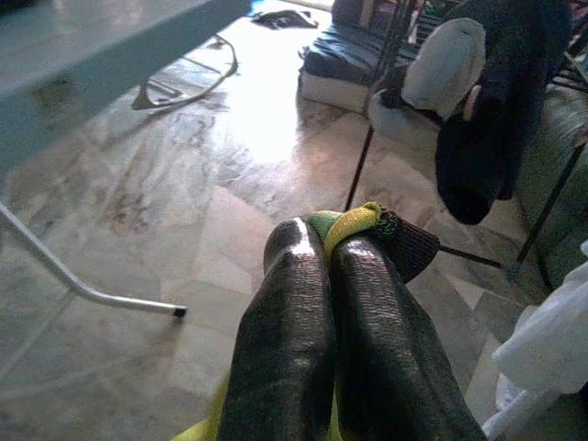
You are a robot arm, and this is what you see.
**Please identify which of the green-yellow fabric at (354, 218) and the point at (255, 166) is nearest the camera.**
the green-yellow fabric at (354, 218)

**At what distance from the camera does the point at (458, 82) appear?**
44.6 centimetres

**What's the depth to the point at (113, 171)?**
120.5 centimetres

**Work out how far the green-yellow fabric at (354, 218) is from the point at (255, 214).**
110.1 centimetres

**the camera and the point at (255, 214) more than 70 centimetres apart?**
yes

